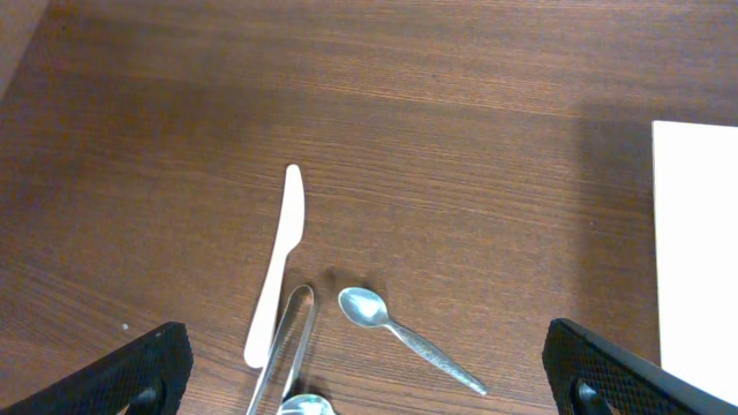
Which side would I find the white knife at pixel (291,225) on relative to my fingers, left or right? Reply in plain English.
To line up with the white knife, the gripper must shift left.
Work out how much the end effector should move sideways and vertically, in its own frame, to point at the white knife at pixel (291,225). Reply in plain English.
In gripper coordinates, pointing the fingers straight at the white knife at pixel (291,225) calls for a shift of 7.2 cm left and 9.1 cm down.
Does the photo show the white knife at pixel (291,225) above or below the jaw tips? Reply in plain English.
The white knife at pixel (291,225) appears above the jaw tips in the photo.
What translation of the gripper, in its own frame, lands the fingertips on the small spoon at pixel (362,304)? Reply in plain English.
In the gripper frame, the offset from the fingertips to the small spoon at pixel (362,304) is 0.6 cm left, 13.4 cm down and 17.0 cm forward.
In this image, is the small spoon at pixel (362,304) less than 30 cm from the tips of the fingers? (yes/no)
Yes
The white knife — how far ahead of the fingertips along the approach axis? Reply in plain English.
The forward offset of the white knife from the gripper's fingertips along the approach axis is 22.7 cm.
